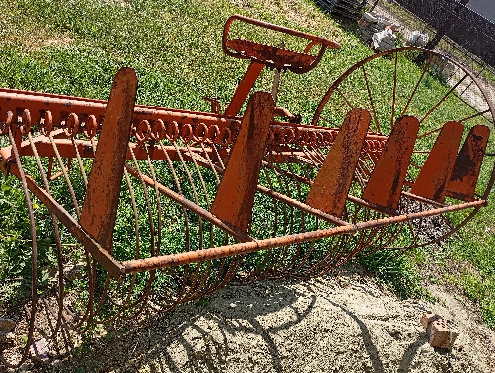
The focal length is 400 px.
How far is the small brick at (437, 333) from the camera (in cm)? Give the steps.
Endpoints: (424, 330), (458, 330)
Physical span ≈ 17.1 cm
Span in pixels = 458 − 424 = 34 px
Depth = focal length × physical span ÷ span in pixels = 400 × 17.1 ÷ 34 = 201.2 cm
